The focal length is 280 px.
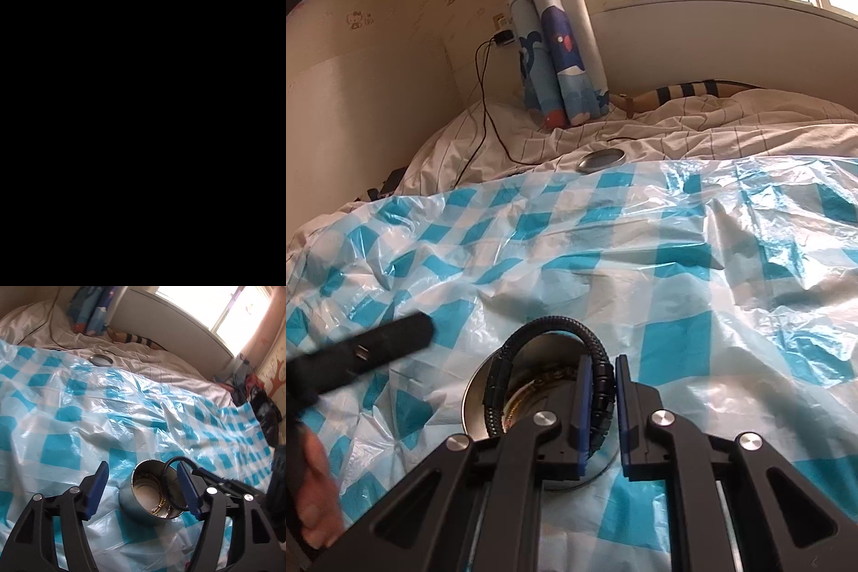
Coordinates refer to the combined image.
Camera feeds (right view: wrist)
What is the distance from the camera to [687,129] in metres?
0.52

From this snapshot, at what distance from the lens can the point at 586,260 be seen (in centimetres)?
29.0

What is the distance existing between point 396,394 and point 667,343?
0.26m

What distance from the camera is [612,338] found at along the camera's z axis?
0.23 m

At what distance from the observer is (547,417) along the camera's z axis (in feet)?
0.26

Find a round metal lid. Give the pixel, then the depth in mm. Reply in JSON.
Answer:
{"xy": [601, 160], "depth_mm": 544}

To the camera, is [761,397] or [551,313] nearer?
[761,397]

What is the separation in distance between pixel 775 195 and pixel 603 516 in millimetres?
367

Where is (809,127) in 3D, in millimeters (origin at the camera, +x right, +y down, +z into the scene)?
(451, -326, 337)

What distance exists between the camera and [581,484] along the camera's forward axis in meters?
0.14

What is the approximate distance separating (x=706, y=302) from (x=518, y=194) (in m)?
0.42

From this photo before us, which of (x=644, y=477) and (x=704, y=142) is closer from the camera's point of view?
(x=644, y=477)

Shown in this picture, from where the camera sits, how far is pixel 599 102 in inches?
26.79

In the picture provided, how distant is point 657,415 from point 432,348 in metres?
0.23

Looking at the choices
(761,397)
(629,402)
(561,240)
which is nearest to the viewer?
(629,402)

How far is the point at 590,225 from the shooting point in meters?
0.36

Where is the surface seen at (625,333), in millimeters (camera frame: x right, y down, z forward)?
(43, 38, 224)

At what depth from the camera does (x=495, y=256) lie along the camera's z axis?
394mm
